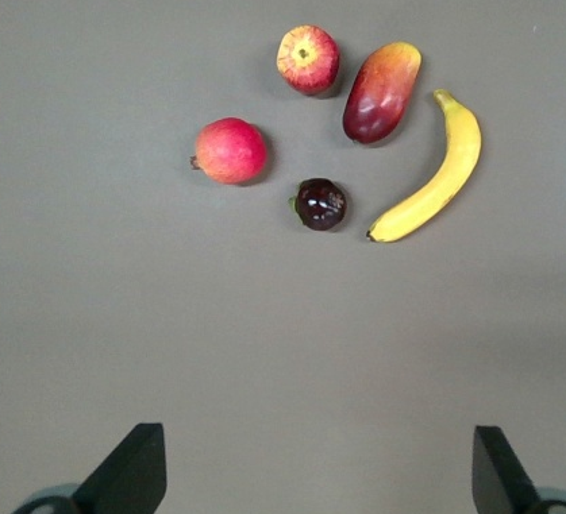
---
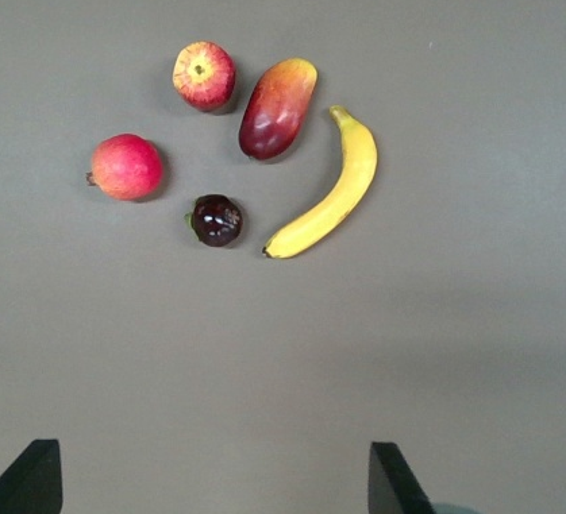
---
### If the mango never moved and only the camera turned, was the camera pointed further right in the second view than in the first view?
yes

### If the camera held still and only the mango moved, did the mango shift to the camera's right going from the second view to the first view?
yes

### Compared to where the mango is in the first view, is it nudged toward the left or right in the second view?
left

